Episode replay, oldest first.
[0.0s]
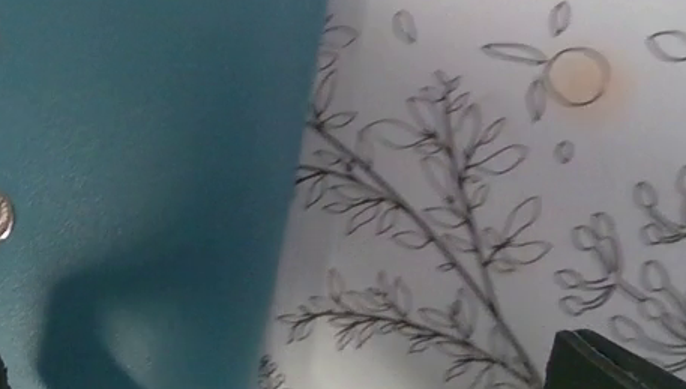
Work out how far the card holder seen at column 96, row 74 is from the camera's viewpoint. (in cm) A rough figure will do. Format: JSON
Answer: {"answer_cm": 10}
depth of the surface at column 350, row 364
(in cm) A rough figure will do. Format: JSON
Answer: {"answer_cm": 11}
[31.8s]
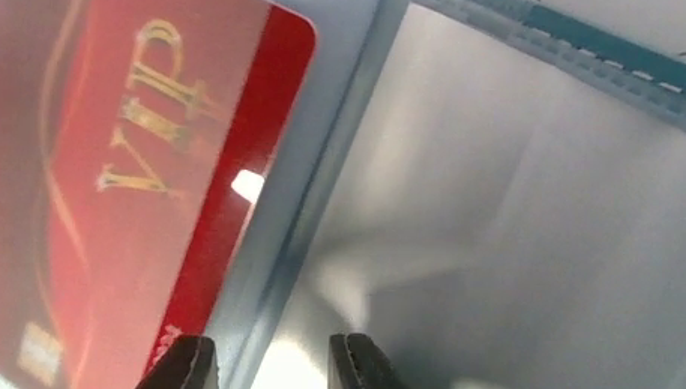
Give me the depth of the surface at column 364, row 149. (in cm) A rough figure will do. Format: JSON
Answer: {"answer_cm": 9}
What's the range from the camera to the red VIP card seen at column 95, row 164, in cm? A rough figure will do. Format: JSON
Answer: {"answer_cm": 10}
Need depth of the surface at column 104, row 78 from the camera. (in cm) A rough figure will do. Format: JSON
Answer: {"answer_cm": 9}
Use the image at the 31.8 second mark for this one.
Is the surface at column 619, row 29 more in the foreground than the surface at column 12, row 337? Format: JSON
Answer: {"answer": true}
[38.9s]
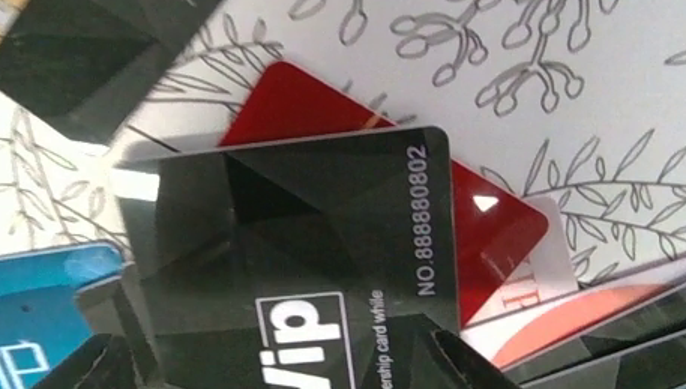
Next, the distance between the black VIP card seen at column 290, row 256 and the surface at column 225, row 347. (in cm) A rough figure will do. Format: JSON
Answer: {"answer_cm": 2}
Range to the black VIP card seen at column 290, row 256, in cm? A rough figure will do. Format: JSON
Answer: {"answer_cm": 11}
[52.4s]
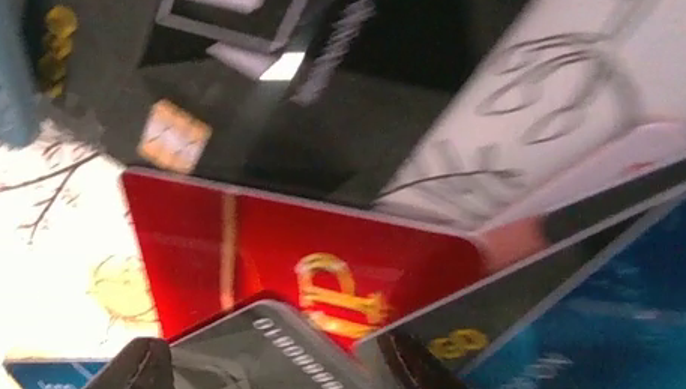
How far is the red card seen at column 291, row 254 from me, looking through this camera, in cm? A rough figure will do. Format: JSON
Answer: {"answer_cm": 9}
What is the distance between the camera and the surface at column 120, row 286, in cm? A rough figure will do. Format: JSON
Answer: {"answer_cm": 12}
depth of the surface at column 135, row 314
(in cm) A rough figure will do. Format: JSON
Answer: {"answer_cm": 12}
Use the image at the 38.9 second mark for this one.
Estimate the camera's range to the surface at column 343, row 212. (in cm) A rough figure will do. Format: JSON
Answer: {"answer_cm": 11}
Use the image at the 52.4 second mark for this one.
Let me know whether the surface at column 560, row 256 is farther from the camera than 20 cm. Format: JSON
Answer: {"answer": false}
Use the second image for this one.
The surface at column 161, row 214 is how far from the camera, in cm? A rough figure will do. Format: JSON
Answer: {"answer_cm": 10}
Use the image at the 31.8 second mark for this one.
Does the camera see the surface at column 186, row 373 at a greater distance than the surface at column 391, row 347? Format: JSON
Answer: {"answer": false}
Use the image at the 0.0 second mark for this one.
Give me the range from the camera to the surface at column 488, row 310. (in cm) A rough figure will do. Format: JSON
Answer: {"answer_cm": 11}
